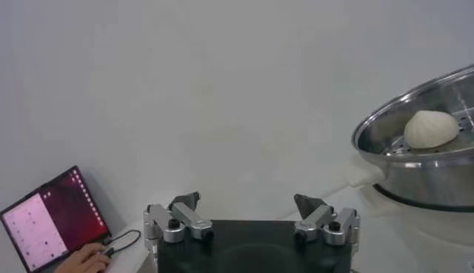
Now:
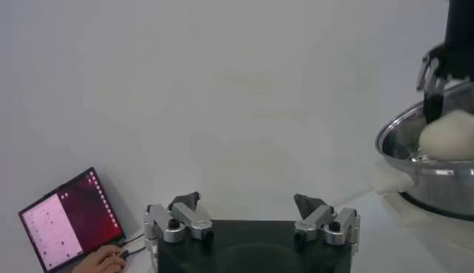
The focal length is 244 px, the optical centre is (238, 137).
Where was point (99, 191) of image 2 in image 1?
[83, 189]
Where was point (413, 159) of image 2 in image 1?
[388, 153]
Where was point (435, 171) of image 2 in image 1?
[405, 164]
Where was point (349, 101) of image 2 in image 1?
[330, 97]
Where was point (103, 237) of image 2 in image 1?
[88, 236]
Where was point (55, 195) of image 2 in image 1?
[37, 195]
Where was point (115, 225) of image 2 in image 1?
[101, 223]
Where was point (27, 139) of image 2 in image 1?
[6, 138]
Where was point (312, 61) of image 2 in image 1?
[295, 59]
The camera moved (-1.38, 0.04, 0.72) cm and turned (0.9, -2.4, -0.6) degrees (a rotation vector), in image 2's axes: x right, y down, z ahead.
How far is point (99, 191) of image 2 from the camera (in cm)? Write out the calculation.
Same point in image 1: (83, 189)
Lens distortion: small
Corrected for the turn = (83, 189) rotated by (-0.9, 2.4, 0.6) degrees = (96, 190)
Disparity in x = 96 − 99 = -3 px, too small to triangulate
Depth ≈ 74.7 cm
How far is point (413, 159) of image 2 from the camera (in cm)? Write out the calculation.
Same point in image 1: (388, 153)
Lens distortion: small
Corrected for the turn = (388, 153) rotated by (-0.9, 2.4, 0.6) degrees = (402, 159)
Disparity in x = 402 − 413 = -11 px
Pixels from centre = 402 − 238 = 164 px
Depth = (focal length × move right − pixels from centre × move ahead) / disparity = (244 × (-1.38) − 164 × 0.72) / (-11) = (-336.72 − 118.08) / (-11) = -454.8 / (-11) = 41.3 cm
